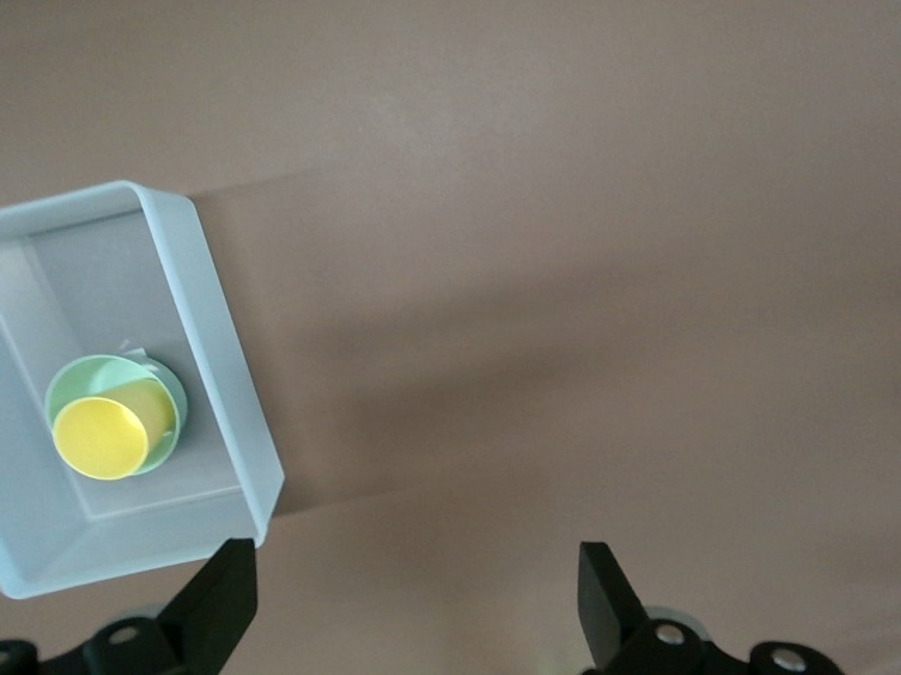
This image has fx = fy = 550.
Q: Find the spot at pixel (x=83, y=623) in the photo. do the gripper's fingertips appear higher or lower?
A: Higher.
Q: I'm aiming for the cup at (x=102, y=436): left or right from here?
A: Left.
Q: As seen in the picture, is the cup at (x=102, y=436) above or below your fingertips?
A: Above.
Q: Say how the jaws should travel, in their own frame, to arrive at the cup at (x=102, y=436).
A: Left 29.7 centimetres, down 4.6 centimetres and forward 30.3 centimetres.
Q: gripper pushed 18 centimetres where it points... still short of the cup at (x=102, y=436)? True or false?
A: True.
